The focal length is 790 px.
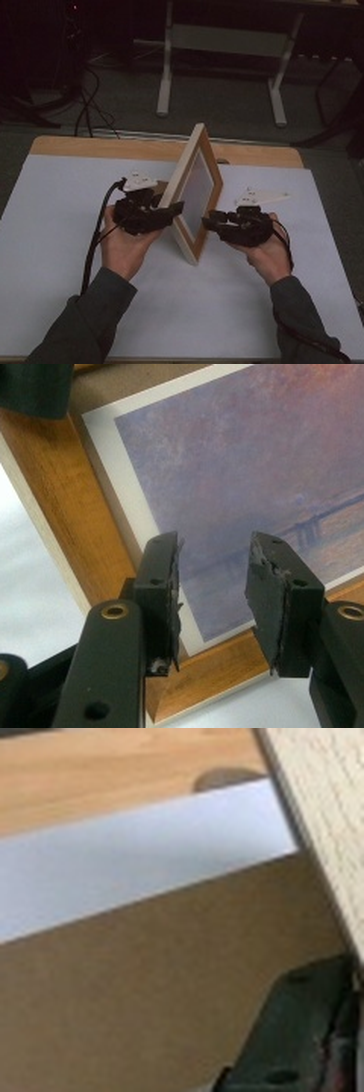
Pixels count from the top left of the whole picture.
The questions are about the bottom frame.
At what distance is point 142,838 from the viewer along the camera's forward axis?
1.254 feet

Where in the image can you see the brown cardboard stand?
(30, 1029)

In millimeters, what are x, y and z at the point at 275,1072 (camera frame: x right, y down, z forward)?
(9, 16, 78)

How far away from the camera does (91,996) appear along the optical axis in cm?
24.8

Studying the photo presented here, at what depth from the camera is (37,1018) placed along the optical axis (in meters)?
0.25

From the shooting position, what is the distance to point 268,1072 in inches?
3.08

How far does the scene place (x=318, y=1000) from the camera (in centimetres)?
9.3

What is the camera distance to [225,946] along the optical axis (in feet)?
0.78

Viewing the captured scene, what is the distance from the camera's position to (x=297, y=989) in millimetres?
98

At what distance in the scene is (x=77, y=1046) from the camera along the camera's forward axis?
0.816 feet

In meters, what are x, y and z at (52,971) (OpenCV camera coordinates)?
(-0.036, 0.019, 0.251)
